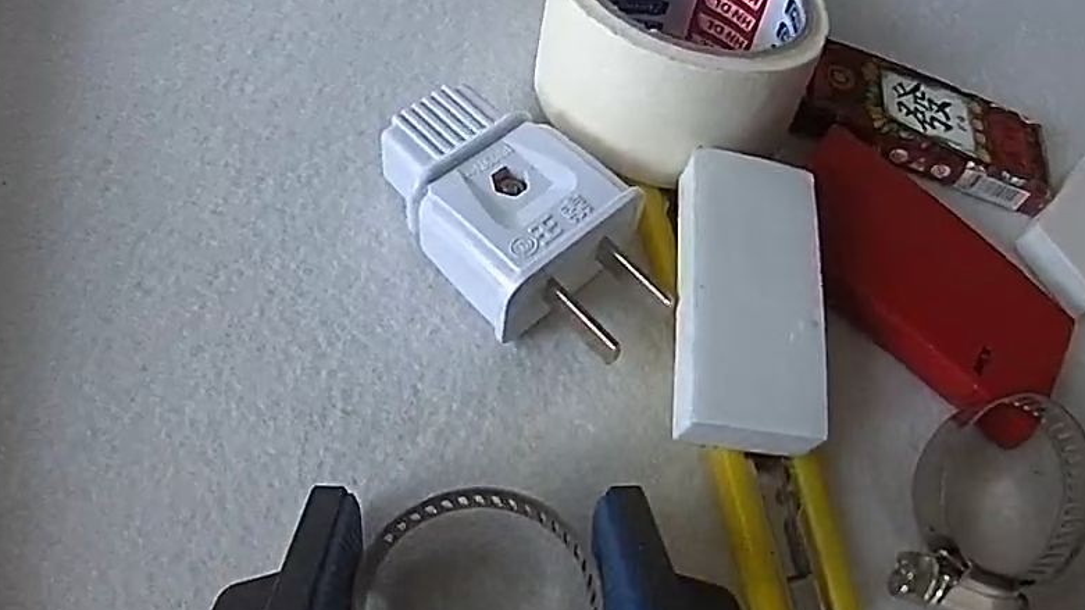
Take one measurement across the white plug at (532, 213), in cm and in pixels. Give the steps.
True size ≈ 3.1 cm
Edge pixels: (453, 284), (592, 160)
Size in pixels = √((592 - 453)² + (284 - 160)²) = 186 px
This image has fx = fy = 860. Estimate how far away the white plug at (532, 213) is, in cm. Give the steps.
Depth = focal length × true size / size in pixels = 860 × 3.1 / 186 = 14.3 cm
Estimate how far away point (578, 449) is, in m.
0.135
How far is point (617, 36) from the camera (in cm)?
13.1
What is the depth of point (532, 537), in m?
0.127
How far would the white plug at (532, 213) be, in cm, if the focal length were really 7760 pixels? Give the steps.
Depth = focal length × true size / size in pixels = 7760 × 3.1 / 186 = 129.3 cm
